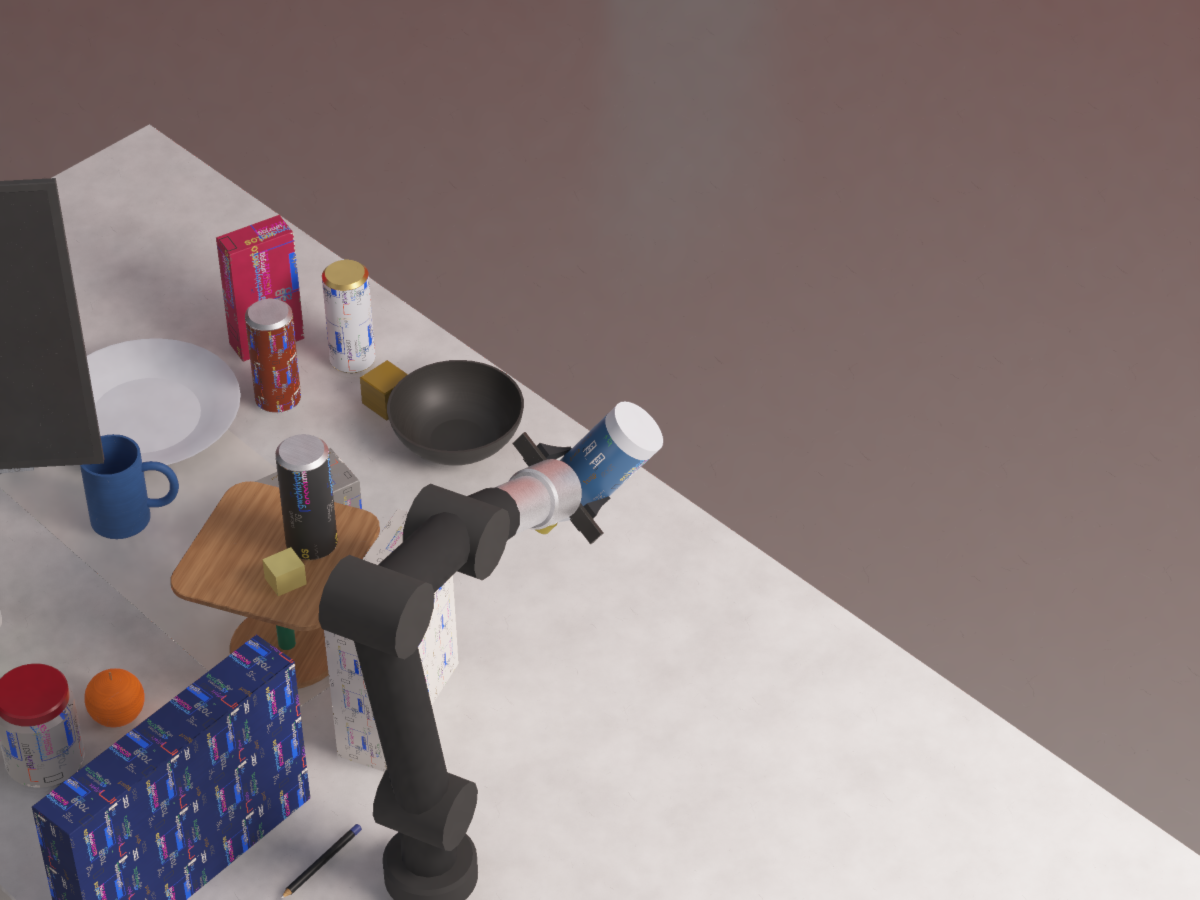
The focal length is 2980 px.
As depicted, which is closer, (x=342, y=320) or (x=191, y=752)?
(x=191, y=752)

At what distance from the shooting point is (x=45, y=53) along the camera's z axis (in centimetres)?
509.1

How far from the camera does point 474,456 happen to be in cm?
328.6

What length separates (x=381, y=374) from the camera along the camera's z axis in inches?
133.29

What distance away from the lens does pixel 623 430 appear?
2904mm

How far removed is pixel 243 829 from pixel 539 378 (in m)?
1.65

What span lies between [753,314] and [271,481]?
1.51 meters

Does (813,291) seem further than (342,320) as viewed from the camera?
Yes

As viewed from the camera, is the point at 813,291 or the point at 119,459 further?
the point at 813,291

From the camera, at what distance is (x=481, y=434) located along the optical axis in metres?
3.37

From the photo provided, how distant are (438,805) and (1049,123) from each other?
2.47 meters

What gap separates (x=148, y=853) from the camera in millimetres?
2808

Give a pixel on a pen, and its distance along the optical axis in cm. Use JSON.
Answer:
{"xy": [322, 860], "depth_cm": 292.2}

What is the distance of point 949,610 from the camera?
4.12m

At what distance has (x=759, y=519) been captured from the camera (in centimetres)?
425.7

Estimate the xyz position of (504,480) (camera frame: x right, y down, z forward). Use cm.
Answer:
(-10.7, 3.4, 331.9)

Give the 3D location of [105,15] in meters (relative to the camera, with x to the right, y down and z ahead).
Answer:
(-0.859, -0.755, 5.171)

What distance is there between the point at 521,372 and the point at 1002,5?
1246mm
